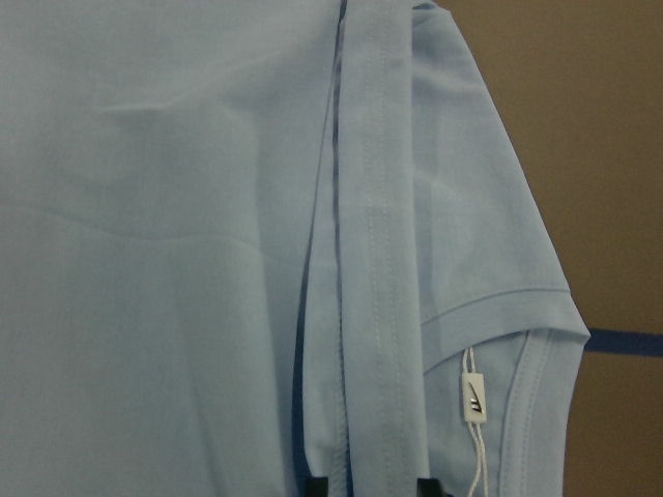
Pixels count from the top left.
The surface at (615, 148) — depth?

23.6 centimeters from the camera.

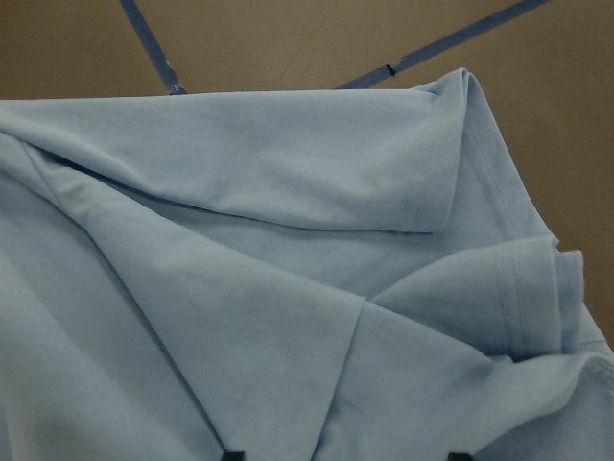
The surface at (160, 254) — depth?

21.7 centimeters from the camera.

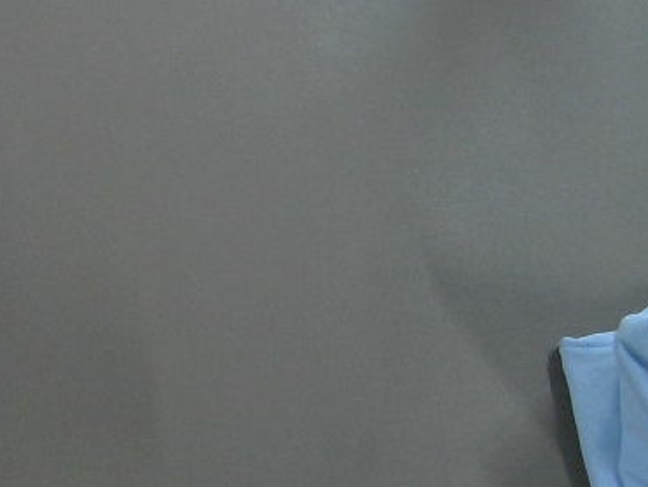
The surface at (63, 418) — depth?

26.4 centimeters from the camera.

